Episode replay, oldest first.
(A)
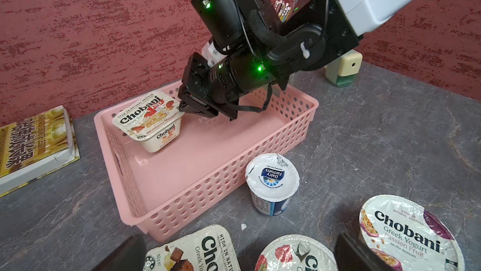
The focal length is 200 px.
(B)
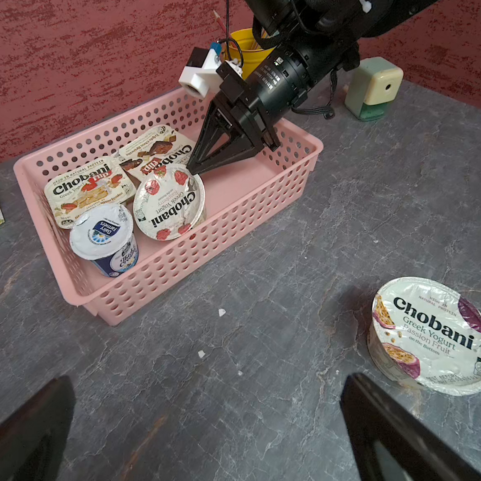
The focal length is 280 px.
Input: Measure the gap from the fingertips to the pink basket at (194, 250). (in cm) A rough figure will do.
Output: 23 cm
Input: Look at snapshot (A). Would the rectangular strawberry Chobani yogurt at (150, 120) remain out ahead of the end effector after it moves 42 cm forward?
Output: no
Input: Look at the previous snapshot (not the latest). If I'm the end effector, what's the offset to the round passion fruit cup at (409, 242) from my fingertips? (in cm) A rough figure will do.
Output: right: 19 cm; down: 11 cm; forward: 8 cm
